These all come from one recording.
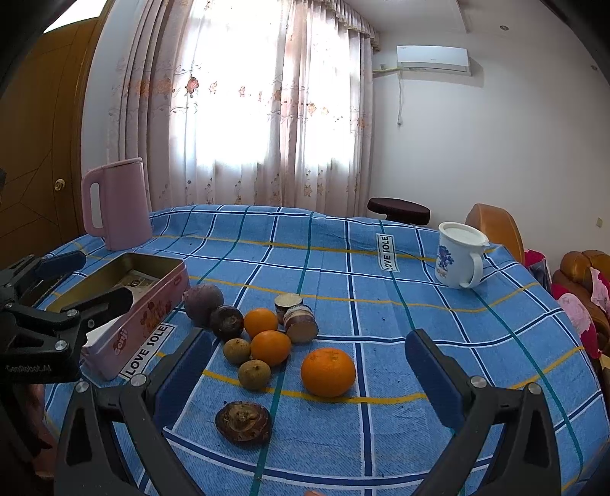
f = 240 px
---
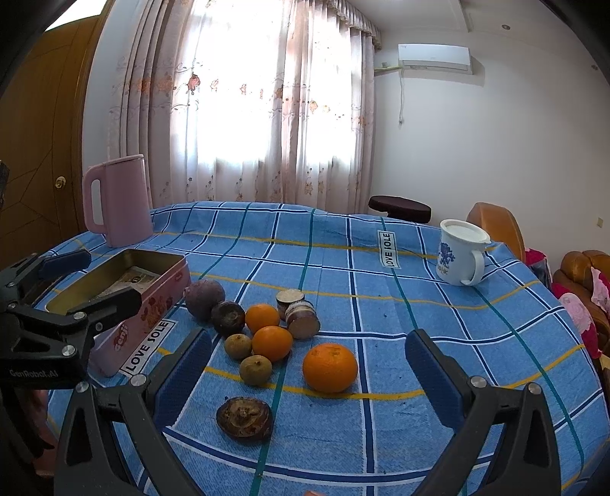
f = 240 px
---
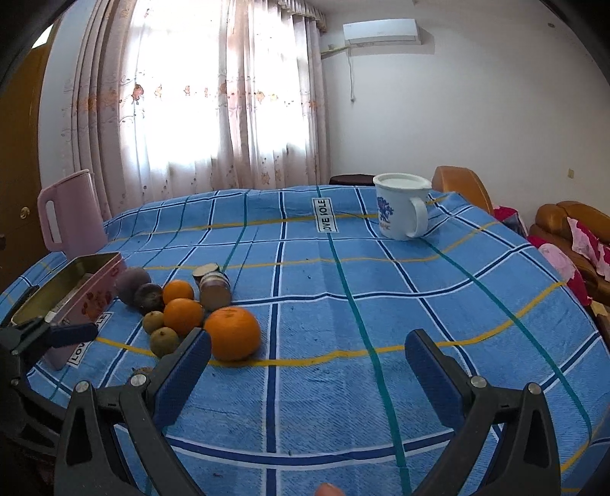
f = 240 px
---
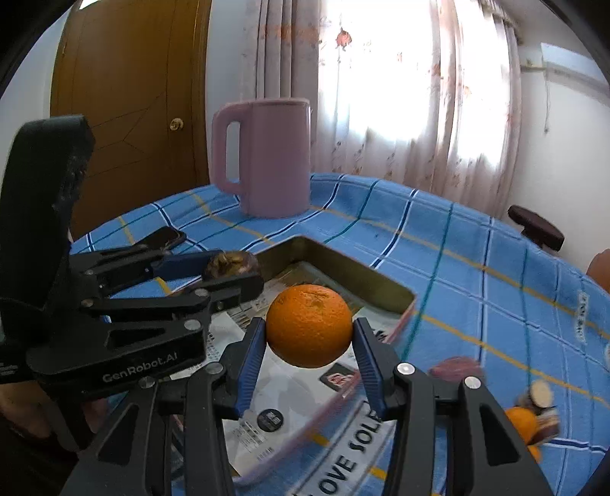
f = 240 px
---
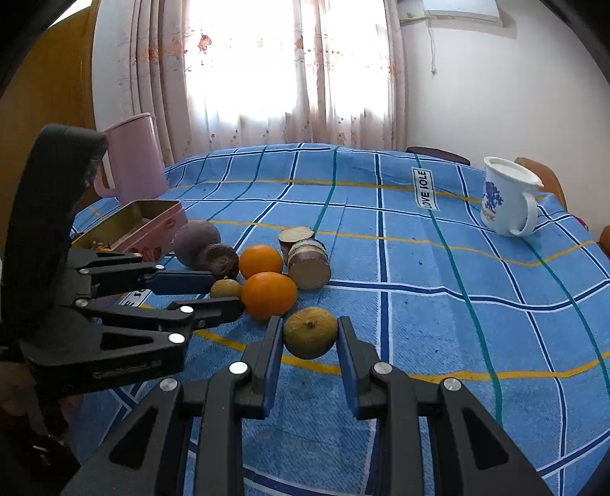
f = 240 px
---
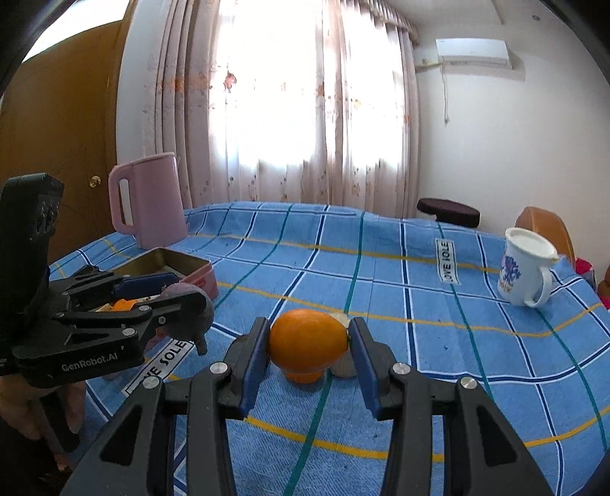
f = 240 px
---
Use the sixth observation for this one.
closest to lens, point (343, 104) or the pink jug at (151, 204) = the pink jug at (151, 204)
